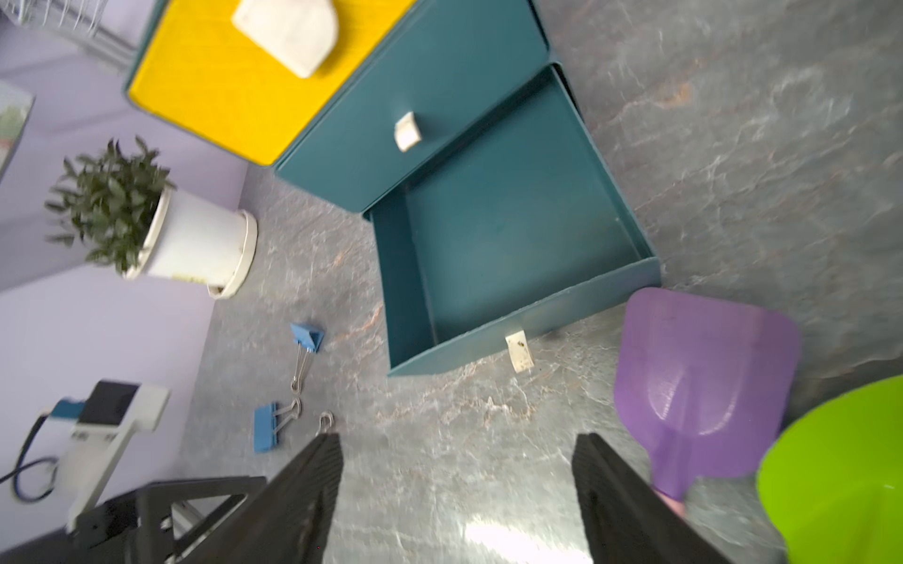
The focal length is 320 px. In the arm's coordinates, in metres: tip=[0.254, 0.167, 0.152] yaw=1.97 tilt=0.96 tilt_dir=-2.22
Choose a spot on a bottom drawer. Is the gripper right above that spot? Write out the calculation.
Bottom drawer: at (512, 245)
Going straight down, the gripper lands at: (582, 420)
Offset right in the image ≈ -0.040 m
Offset up in the image ≈ 0.124 m
Image right, in the arm's axes = (cos(yaw), sin(yaw)) = (cos(1.97), sin(1.97)) = (-0.389, 0.921)
Image up, in the arm's axes = (-sin(yaw), cos(yaw)) = (-0.921, -0.389)
Move = offset right × image right + offset up × image up = -0.040 × (-0.389, 0.921) + 0.124 × (-0.921, -0.389) = (-0.099, -0.085) m
Target = tip + move = (0.254, 0.167) + (-0.099, -0.085) = (0.155, 0.082) m
Distance to move = √((-0.099)² + (-0.085)²) = 0.130 m
Lined up (within 0.02 m)? 0.130 ≥ 0.02, so no
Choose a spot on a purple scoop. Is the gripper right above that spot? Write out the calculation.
Purple scoop: at (710, 355)
Going straight down, the gripper lands at: (582, 420)
Offset right in the image ≈ 0.073 m
Offset up in the image ≈ 0.034 m
Image right, in the arm's axes = (cos(yaw), sin(yaw)) = (cos(1.97), sin(1.97)) = (-0.389, 0.921)
Image up, in the arm's axes = (-sin(yaw), cos(yaw)) = (-0.921, -0.389)
Move = offset right × image right + offset up × image up = 0.073 × (-0.389, 0.921) + 0.034 × (-0.921, -0.389) = (-0.060, 0.054) m
Target = tip + move = (0.254, 0.167) + (-0.060, 0.054) = (0.194, 0.221) m
Distance to move = √((-0.060)² + 0.054²) = 0.081 m
Lined up (within 0.02 m)? 0.081 ≥ 0.02, so no
